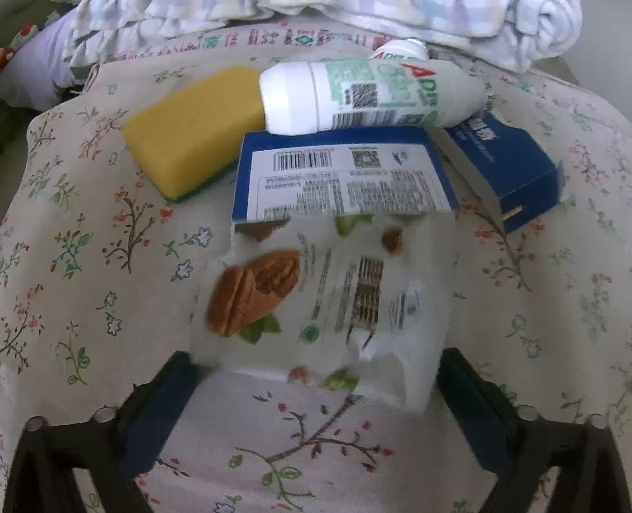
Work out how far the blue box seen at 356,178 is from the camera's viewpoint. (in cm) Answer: Looks like 9.3 cm.
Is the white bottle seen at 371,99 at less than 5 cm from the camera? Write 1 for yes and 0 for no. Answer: 0
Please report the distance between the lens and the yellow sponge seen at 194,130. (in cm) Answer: Looks like 9.8 cm.
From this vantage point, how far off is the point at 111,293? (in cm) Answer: Estimated at 10.3 cm.
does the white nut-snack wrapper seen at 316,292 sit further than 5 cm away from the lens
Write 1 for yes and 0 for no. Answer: 1
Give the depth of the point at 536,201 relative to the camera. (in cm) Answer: It's about 10.2 cm away.
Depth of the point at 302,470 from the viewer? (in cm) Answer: About 7.7 cm from the camera.
